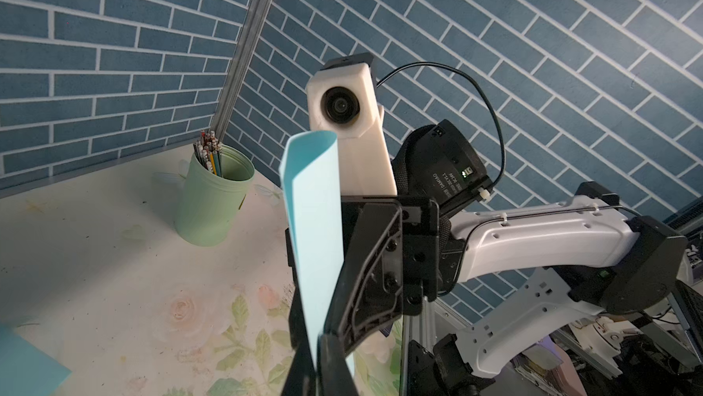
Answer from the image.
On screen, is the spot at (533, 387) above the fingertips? no
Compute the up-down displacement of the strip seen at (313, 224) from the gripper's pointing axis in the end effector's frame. 44 mm up
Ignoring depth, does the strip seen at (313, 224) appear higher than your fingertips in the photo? yes
